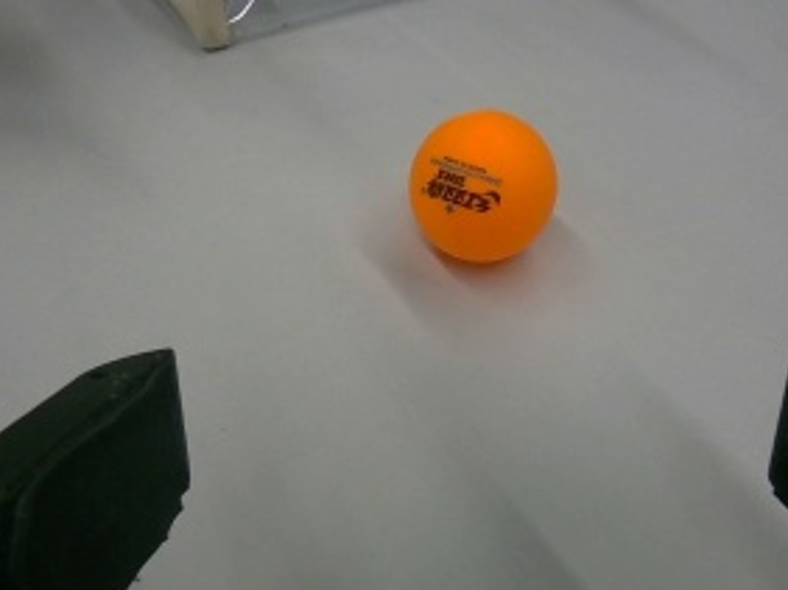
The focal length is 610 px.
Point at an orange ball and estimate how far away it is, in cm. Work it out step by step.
Position in the image: (482, 188)
Opposite edges: (415, 209), (556, 162)
Apparent size = √((556 - 415)² + (209 - 162)²) = 149 px
True size ≈ 3.7 cm
Depth = focal length · true size / apparent size = 610 · 3.7 / 149 = 15.1 cm
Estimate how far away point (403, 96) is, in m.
0.224
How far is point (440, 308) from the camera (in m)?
0.166
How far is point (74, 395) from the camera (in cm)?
7.2
